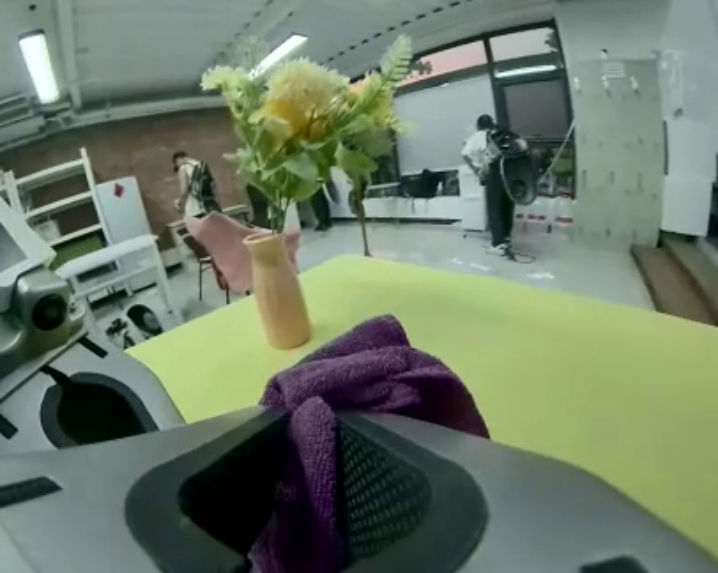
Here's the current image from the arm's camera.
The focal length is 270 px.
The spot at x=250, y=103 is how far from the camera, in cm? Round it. 22 centimetres
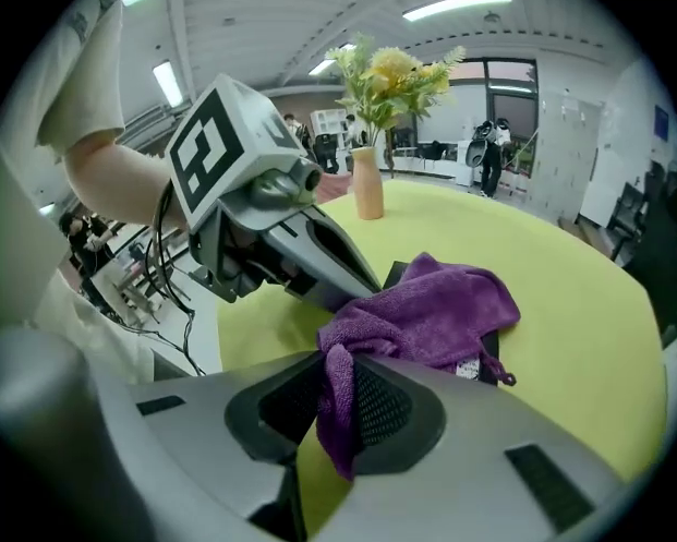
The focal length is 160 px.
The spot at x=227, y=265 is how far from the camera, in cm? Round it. 11 centimetres
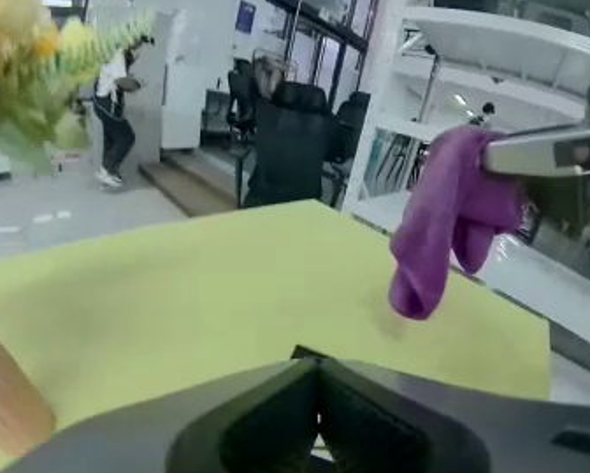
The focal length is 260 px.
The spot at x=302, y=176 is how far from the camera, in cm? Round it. 174 centimetres
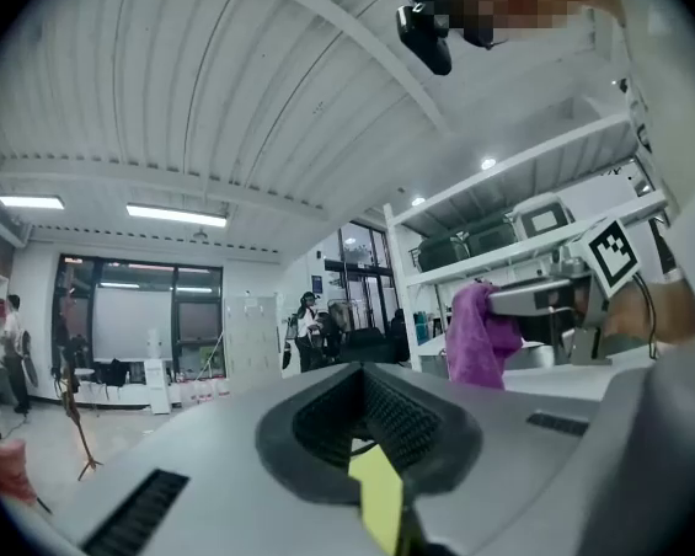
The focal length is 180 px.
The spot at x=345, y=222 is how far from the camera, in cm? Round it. 274 centimetres
